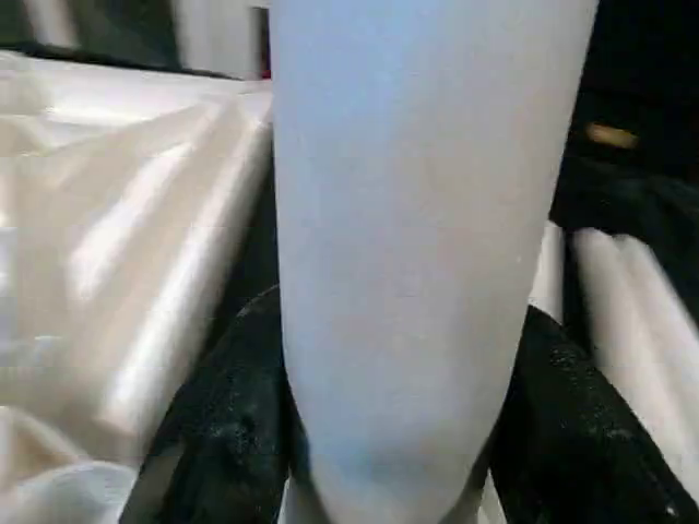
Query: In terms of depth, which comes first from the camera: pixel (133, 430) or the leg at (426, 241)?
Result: The leg at (426, 241).
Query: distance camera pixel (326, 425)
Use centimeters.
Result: 7.1 cm.
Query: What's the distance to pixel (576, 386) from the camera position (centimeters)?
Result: 6.8 cm.
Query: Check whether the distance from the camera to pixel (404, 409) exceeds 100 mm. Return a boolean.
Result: False
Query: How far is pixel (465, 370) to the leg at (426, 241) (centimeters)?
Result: 2.2 cm.
